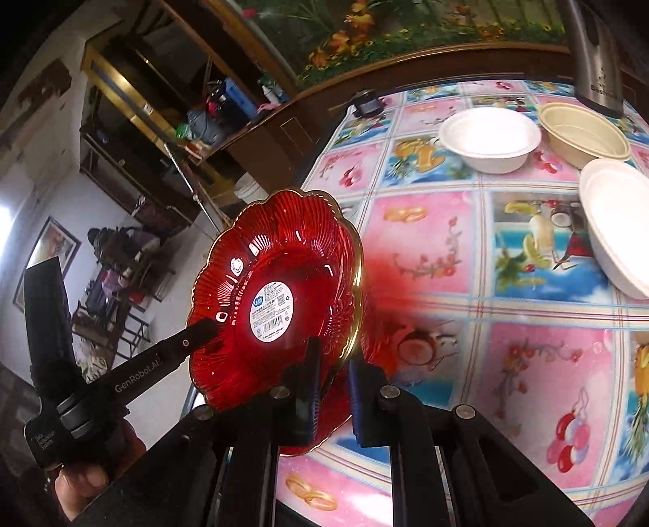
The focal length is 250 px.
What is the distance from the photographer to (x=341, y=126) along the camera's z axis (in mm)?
500

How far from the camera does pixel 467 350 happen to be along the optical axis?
0.166 metres

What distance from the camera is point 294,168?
57.89 inches

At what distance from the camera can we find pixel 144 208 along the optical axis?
119.40 inches

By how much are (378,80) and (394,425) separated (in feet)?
4.411

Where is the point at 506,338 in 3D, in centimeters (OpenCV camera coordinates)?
(13.4, 4.6, 15.3)

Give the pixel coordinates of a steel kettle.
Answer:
[596,53]

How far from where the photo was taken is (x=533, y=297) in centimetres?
15.4

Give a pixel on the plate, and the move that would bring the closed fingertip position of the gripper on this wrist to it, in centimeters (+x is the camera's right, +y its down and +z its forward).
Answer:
(280,296), offset (-3.5, -2.5, 3.7)

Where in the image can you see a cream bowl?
[584, 134]

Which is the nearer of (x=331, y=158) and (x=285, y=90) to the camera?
(x=331, y=158)

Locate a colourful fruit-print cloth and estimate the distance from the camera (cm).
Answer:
[422, 239], 24.0 cm

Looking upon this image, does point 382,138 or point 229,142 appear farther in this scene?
point 229,142

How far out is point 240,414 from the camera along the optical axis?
71 millimetres

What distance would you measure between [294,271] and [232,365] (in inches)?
3.36

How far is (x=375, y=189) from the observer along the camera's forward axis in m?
0.317

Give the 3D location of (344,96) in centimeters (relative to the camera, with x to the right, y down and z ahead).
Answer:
(6.8, -96.4, 106.2)

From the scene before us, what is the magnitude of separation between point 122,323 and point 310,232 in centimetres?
333.3

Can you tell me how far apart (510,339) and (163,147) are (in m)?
2.540

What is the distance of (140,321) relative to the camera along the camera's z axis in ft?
7.740

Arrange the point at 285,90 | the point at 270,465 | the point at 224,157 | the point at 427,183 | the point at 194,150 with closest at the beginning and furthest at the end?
1. the point at 270,465
2. the point at 427,183
3. the point at 285,90
4. the point at 194,150
5. the point at 224,157
